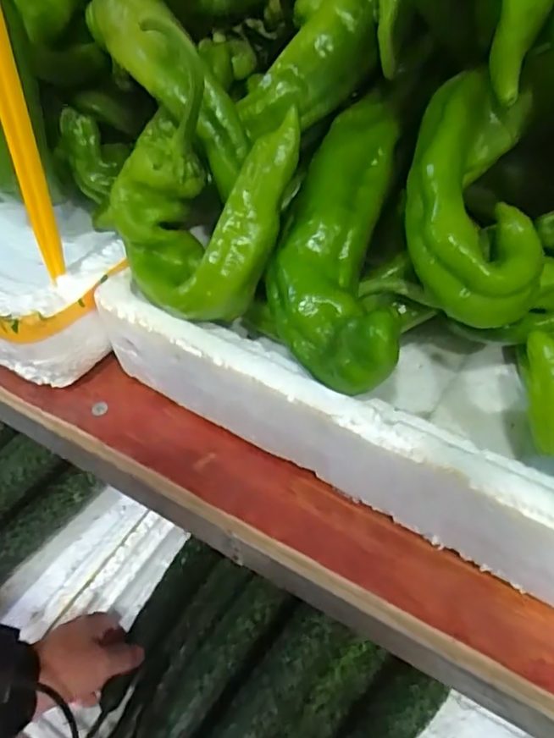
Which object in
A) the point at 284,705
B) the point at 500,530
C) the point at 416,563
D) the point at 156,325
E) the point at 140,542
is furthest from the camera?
the point at 140,542

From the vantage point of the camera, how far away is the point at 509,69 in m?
0.179

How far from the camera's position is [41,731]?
505 millimetres

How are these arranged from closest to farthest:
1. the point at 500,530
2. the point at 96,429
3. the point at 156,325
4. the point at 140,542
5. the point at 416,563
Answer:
the point at 500,530, the point at 416,563, the point at 156,325, the point at 96,429, the point at 140,542

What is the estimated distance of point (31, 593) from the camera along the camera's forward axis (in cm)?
60.7

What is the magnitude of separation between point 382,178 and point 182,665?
16.62 inches

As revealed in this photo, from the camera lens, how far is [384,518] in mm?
240

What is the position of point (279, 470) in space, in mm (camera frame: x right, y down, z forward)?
(1, 46, 259)

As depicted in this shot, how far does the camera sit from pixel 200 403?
0.890ft

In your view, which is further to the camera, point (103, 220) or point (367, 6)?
point (103, 220)

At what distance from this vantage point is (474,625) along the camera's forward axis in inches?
8.25

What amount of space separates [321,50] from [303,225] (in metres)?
0.077

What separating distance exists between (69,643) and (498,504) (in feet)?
1.313

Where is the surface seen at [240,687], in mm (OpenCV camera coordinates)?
(-28, 252, 456)

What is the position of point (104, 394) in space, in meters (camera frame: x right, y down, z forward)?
(-0.089, 0.013, 0.298)

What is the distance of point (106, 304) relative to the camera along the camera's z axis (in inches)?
10.27

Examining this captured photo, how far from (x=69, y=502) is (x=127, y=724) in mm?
235

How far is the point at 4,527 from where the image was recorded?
0.602 m

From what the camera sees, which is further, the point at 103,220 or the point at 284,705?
the point at 284,705

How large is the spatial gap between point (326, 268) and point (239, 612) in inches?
14.22

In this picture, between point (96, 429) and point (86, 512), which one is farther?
point (86, 512)

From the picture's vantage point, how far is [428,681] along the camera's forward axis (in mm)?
487
